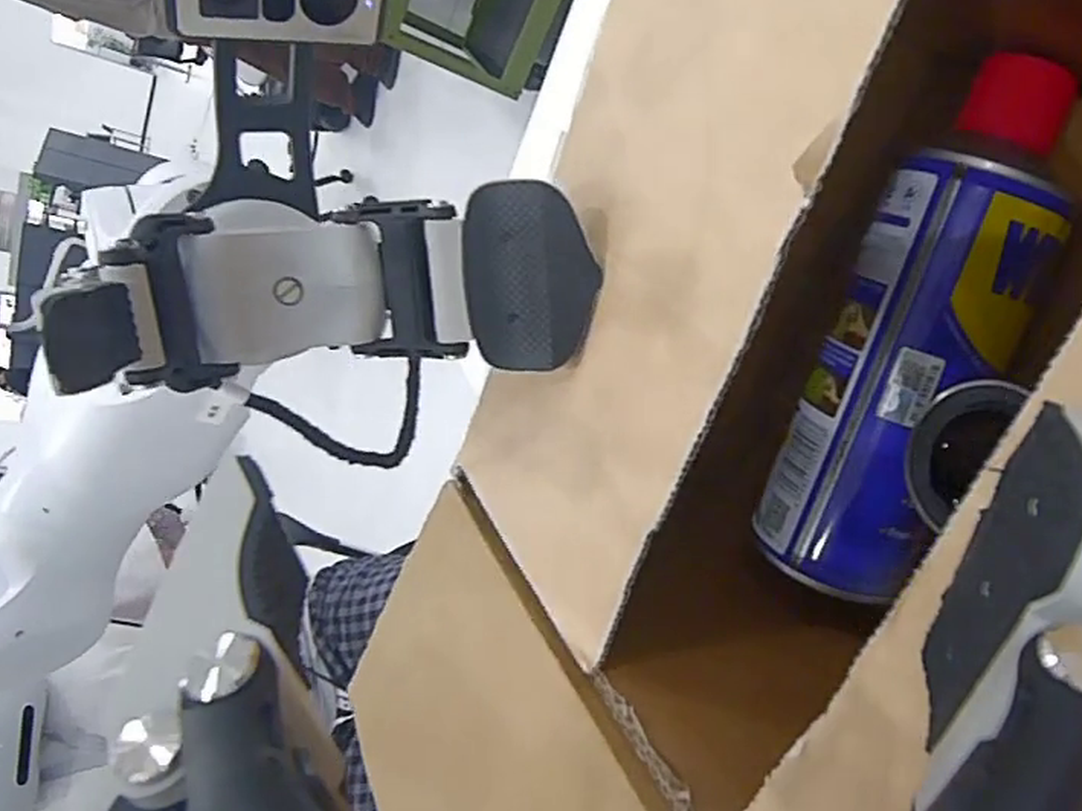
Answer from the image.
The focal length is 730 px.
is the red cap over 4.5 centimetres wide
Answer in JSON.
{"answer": false}
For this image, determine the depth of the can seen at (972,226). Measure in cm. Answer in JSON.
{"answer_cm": 22.3}
